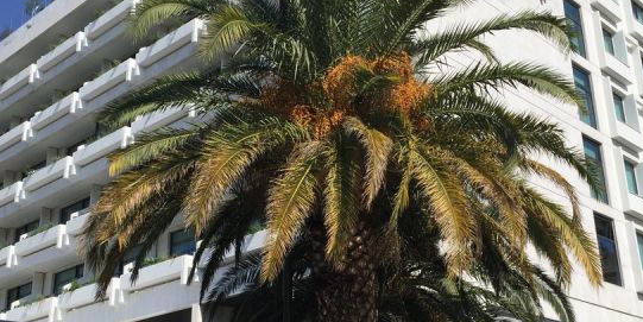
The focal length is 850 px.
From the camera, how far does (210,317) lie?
19.6 metres

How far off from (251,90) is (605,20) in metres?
24.9

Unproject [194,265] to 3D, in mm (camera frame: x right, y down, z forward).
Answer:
(-2572, 2115, 17070)

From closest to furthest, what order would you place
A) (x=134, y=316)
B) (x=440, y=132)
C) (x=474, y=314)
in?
1. (x=440, y=132)
2. (x=474, y=314)
3. (x=134, y=316)

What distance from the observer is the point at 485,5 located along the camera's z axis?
27.9 meters

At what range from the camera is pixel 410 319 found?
17.1 m

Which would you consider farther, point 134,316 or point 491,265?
point 134,316

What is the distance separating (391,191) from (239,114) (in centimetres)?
290

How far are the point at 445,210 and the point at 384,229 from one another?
2.21 m

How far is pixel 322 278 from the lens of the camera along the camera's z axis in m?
14.3

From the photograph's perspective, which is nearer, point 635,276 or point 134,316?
point 134,316

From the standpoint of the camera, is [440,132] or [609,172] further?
[609,172]

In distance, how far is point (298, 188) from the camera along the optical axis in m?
12.2

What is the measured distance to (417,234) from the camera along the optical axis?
1636 cm

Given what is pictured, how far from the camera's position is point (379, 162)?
12.0 meters

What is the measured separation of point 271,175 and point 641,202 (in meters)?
22.7

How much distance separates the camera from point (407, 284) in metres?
17.2

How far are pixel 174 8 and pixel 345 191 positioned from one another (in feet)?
15.4

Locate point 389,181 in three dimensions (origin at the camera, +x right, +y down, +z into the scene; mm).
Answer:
(1139, 341, 14289)

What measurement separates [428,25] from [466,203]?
43.2 feet

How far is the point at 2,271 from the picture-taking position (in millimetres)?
32370

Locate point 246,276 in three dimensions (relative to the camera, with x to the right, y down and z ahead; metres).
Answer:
(-1.73, 2.66, 19.54)

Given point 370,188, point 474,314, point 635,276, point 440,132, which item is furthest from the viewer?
point 635,276
